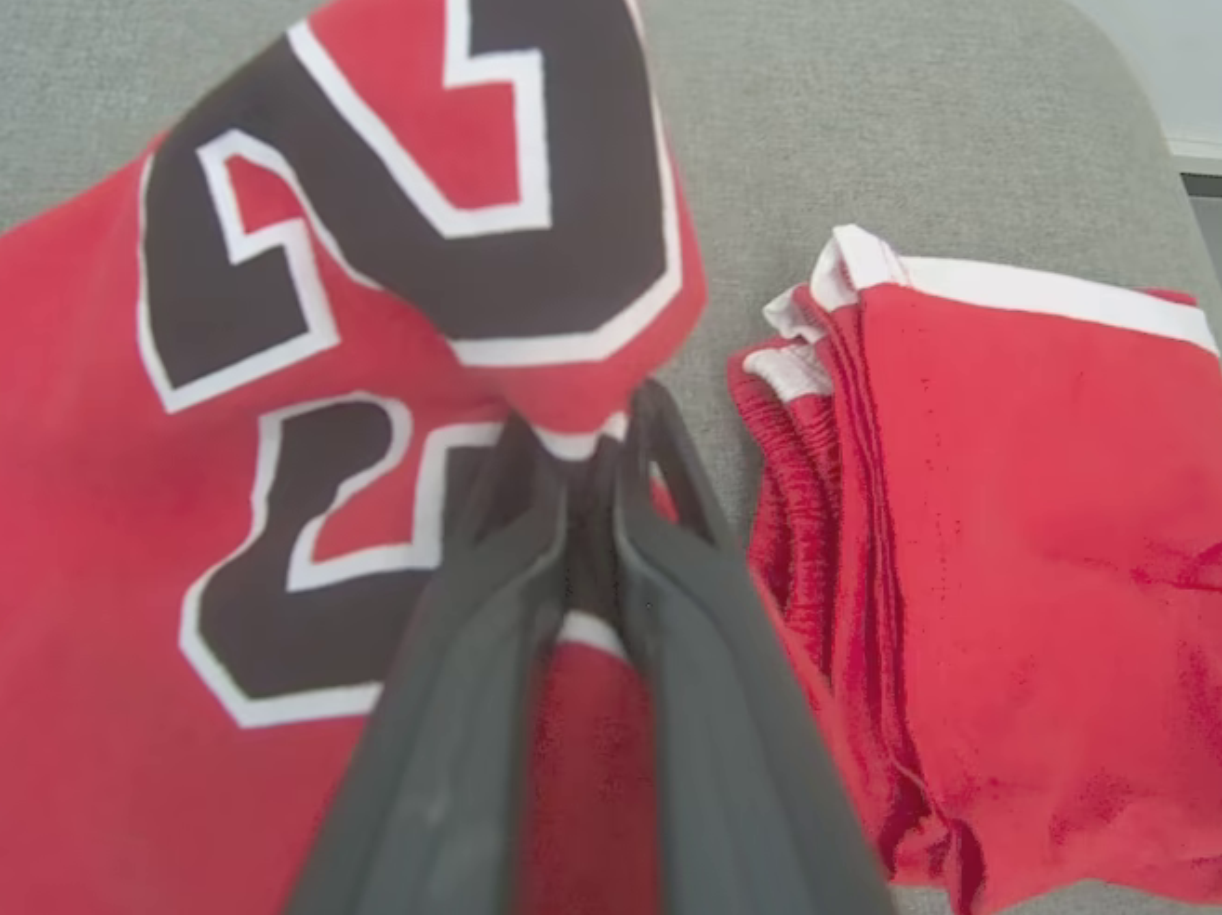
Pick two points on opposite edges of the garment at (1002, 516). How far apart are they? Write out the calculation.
Real span ≈ 15.5 cm
Edges: (920, 258), (1120, 881)
Span in the image = √((1120 - 920)² + (881 - 258)²) = 654 px
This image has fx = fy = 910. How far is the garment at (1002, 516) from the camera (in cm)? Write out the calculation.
Distance = focal length · real span / span in the image = 910 · 15.5 / 654 = 21.6 cm
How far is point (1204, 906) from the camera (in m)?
0.243
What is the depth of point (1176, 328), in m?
0.269
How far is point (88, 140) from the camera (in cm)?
24.9
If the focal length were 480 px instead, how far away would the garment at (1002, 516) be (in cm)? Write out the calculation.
Distance = focal length · real span / span in the image = 480 · 15.5 / 654 = 11.4 cm
